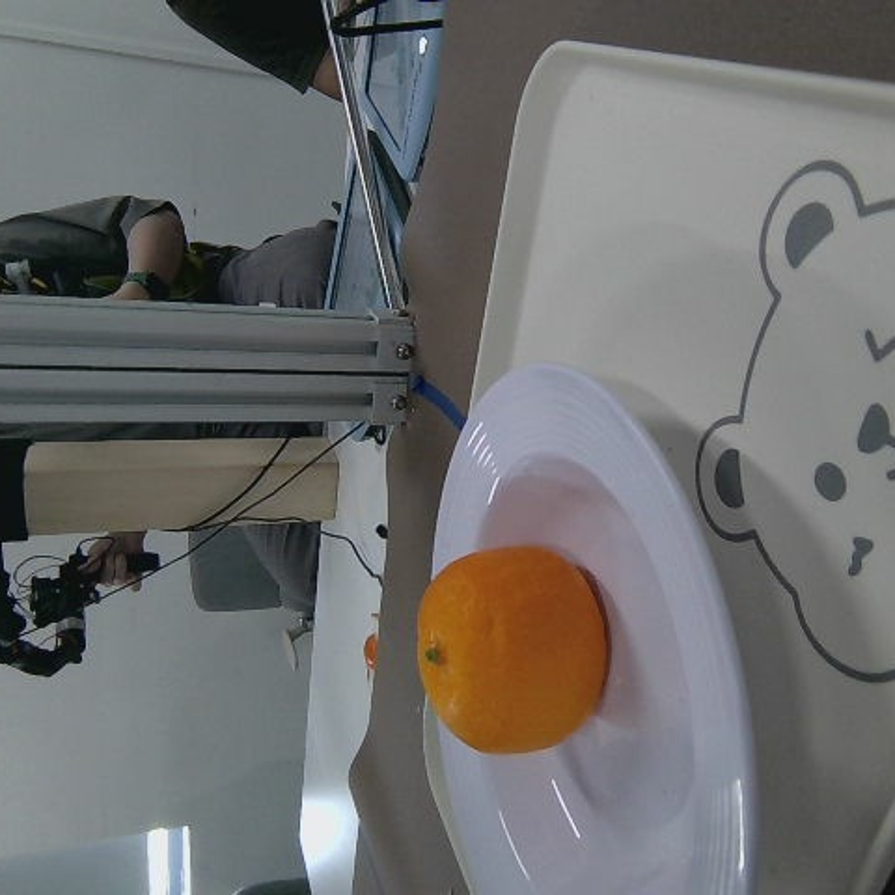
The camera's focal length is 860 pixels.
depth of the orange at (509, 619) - 291 millimetres
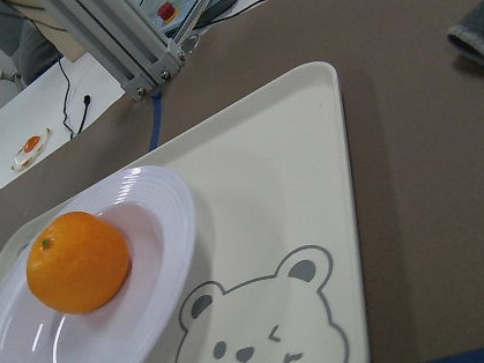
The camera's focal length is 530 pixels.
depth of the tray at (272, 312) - 290 millimetres
